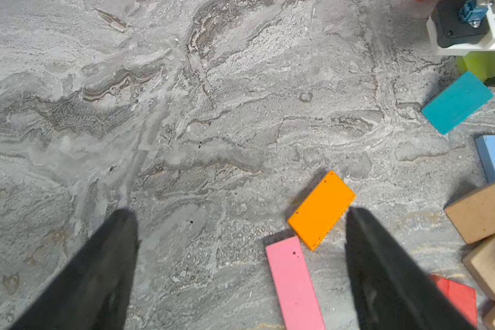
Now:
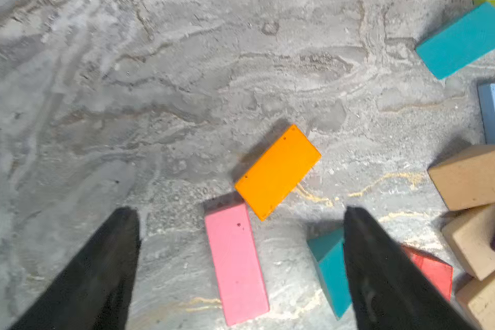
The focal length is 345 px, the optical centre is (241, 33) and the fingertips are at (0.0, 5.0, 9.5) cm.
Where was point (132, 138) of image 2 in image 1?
[202, 185]
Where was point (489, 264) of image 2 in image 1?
out of view
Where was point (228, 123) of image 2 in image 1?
[278, 172]
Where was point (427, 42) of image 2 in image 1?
[428, 104]
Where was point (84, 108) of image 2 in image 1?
[164, 162]
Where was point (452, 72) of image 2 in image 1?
[452, 128]
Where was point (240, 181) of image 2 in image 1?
[291, 218]
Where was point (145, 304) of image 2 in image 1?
[218, 329]
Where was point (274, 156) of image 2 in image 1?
[317, 196]
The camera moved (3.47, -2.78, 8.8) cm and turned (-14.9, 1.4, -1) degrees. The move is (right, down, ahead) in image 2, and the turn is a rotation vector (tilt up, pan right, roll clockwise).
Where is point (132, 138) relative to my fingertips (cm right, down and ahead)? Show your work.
Same point in image 1: (202, 185)
Lens distortion: small
With the camera's turn undone = (202, 185) rotated by (14.9, -1.4, 1) degrees = (195, 86)
Parallax in x = 195 - 132 = 63 px
Pixels from centre = 195 - 241 = -46 px
Depth = (focal length × move right - pixels from centre × move ahead) / parallax = (345 × 3.47 - (-46) × 8.8) / 63 = (1197.15 - (-404.8)) / 63 = 1601.95 / 63 = 25.4 cm
Right of the camera ≈ -8.0 cm
Down from the camera ≈ 7.2 cm
Offset = (right, down, depth) - fingertips = (-8.0, 7.2, 25.4) - (0.0, 5.0, 9.5) = (-8.0, 2.2, 15.9) cm
Between the fingers? no
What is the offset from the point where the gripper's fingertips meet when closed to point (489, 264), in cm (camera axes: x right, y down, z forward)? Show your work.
Same point in image 1: out of view, so can't triangulate
Estimated depth ≈ 22.0 cm
Right of the camera ≈ 15.9 cm
Down from the camera ≈ 13.8 cm
Offset = (right, down, depth) - fingertips = (15.9, 13.8, 22.0) - (0.0, 5.0, 9.5) = (15.9, 8.8, 12.5) cm
Between the fingers? no
